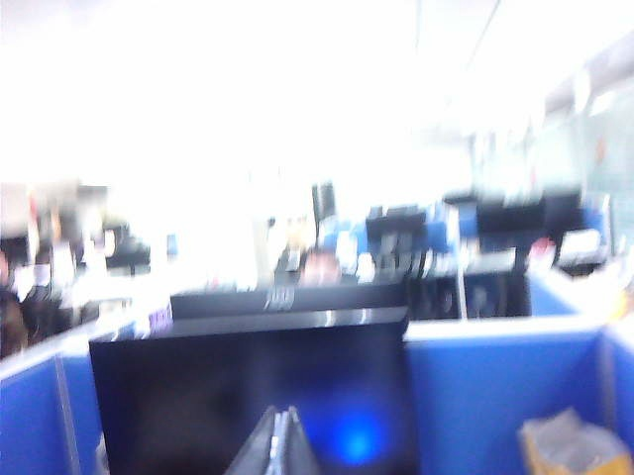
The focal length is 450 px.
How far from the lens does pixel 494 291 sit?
1.300 m

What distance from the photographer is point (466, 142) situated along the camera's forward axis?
96.58 inches

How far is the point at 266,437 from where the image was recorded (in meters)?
0.083
